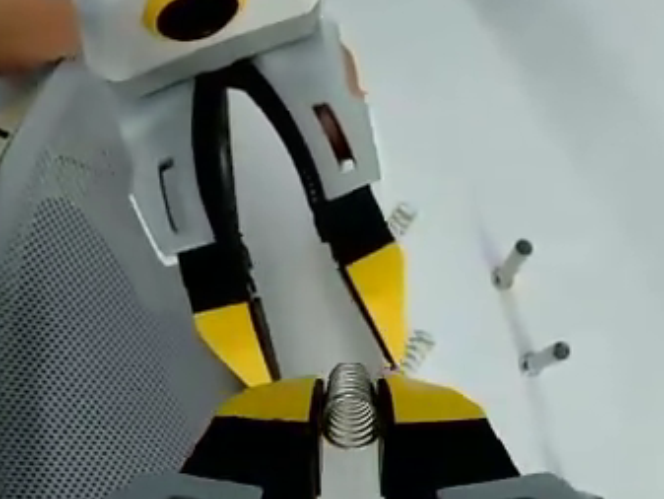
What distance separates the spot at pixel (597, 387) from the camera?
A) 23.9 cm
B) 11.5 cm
A) 23.9 cm
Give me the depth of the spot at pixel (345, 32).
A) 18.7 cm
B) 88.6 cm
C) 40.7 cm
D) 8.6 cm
C) 40.7 cm
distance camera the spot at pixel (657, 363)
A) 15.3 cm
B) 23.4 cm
B) 23.4 cm
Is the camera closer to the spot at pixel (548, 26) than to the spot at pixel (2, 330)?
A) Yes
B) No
B) No
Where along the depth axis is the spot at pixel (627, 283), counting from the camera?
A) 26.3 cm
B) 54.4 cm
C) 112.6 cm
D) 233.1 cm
A) 26.3 cm
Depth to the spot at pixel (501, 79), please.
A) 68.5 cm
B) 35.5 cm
B) 35.5 cm
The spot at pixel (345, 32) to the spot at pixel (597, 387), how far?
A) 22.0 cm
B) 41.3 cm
B) 41.3 cm
